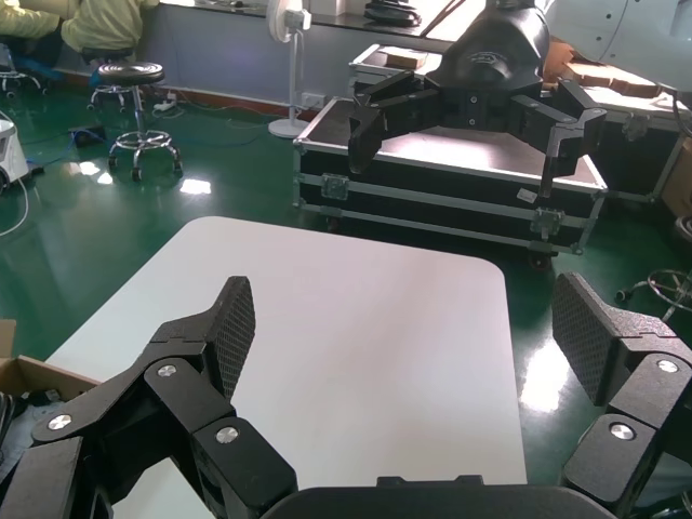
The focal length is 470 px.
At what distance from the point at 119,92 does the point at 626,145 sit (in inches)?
130.12

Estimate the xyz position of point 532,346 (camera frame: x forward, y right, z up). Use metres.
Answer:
(1.723, 0.701, -0.327)

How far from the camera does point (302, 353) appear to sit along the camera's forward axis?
63.8 cm

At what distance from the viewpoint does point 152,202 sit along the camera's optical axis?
2375 millimetres

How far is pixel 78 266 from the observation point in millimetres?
1926

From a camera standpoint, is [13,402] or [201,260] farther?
[201,260]

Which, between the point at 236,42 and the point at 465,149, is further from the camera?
the point at 236,42

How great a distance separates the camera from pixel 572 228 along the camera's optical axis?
1913mm

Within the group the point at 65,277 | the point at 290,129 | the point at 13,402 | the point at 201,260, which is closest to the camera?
the point at 13,402

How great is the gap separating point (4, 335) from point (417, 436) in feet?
1.598

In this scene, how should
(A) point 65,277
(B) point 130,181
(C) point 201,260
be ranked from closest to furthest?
(C) point 201,260 → (A) point 65,277 → (B) point 130,181

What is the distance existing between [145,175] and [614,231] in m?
2.575

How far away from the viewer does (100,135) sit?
2.948 meters

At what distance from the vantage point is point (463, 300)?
2.441 ft

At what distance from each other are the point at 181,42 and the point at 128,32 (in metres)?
0.348

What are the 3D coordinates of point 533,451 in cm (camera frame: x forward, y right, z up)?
(137.6, 56.7, -58.0)

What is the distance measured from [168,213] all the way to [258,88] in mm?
1523

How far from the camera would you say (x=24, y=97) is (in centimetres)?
355.9

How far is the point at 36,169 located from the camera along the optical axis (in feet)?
8.269

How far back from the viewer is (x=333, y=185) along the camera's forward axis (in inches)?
77.98

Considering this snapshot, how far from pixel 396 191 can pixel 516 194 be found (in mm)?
498

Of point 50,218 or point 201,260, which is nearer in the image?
point 201,260

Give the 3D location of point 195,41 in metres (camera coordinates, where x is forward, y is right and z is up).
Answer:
(3.342, -1.046, 1.520)
